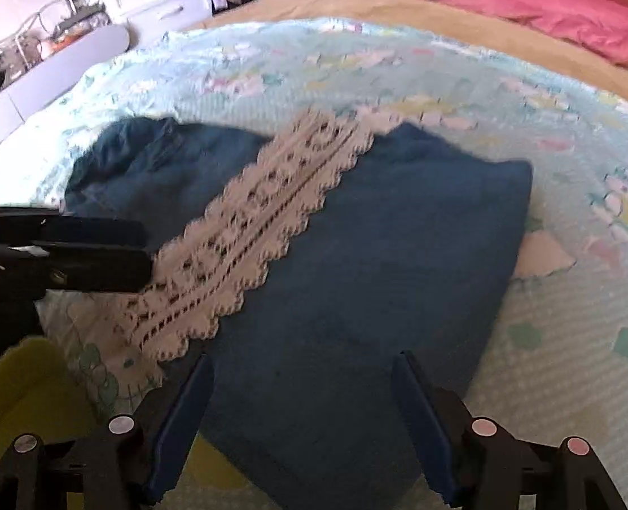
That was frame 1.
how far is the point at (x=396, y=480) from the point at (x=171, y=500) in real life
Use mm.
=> Around 106 mm, point to point.
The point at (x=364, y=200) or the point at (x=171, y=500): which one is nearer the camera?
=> The point at (x=171, y=500) sits closer.
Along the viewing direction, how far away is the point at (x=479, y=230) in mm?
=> Around 173 mm.
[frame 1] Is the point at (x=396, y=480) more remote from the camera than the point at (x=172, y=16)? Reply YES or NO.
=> NO
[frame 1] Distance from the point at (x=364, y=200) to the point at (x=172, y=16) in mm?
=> Around 1783 mm, point to point.
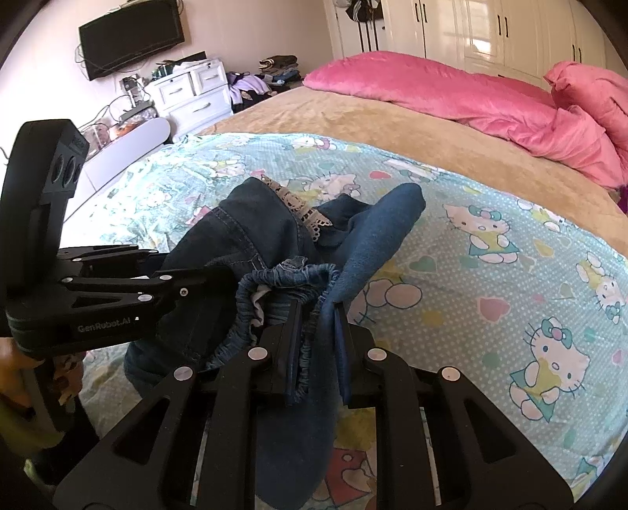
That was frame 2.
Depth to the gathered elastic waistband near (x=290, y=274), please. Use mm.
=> The depth is 135 mm.
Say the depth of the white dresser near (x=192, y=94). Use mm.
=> It's about 1226 mm away.
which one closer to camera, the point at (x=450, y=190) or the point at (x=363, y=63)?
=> The closer one is the point at (x=450, y=190).
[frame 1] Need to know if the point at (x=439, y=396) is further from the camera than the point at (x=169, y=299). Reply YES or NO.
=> NO
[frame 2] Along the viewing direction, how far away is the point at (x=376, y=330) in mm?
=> Looks like 191 mm.
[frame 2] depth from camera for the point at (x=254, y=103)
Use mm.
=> I'd estimate 1514 mm.
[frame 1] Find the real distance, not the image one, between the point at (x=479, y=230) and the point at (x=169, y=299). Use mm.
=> approx 172 mm
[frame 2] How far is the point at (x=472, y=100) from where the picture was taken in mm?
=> About 477 mm from the camera.
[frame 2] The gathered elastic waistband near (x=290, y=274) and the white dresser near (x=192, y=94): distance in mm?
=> ~1720 mm
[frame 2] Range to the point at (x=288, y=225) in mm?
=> Approximately 171 mm.
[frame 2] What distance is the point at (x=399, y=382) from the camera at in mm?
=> Close to 61 mm.
